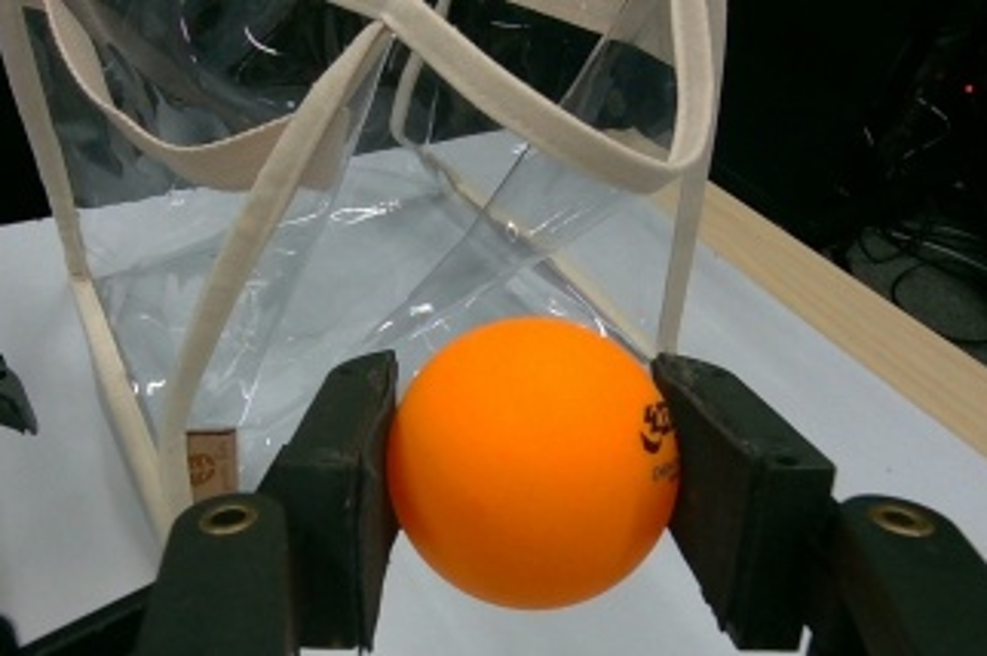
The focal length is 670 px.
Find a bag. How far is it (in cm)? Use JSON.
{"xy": [329, 219], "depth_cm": 42.0}
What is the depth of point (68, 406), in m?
0.305
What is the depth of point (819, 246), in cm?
156.4
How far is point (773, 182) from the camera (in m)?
1.546
